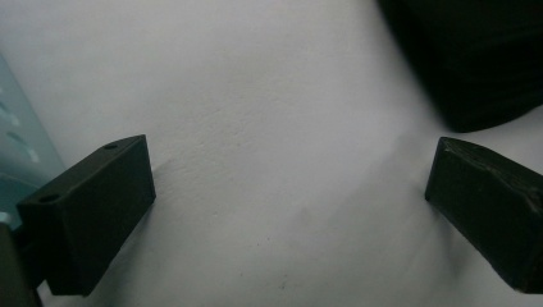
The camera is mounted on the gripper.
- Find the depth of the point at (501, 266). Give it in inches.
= 2.4
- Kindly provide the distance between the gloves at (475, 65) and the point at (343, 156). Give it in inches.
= 2.1
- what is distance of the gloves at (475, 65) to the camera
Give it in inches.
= 3.7
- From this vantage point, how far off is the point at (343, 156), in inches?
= 4.0
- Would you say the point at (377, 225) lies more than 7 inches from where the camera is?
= No
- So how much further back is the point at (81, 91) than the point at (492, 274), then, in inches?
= 1.0
